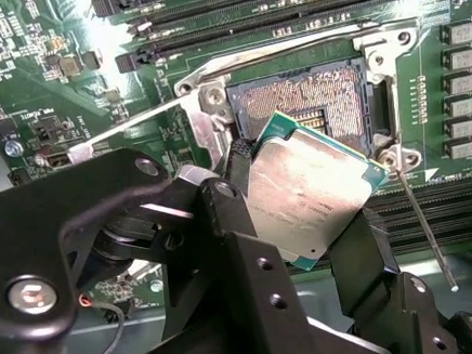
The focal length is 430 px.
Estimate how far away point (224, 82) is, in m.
0.181
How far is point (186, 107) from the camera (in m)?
0.177
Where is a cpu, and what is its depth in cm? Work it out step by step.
Pixel: (306, 192)
Edges: (249, 167), (349, 221)
Size in pixels = √((349 - 249)² + (221 - 167)²) = 114 px
Real size ≈ 4.2 cm
Depth = focal length · real size / size in pixels = 430 · 4.2 / 114 = 15.8 cm
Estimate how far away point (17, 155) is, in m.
0.200
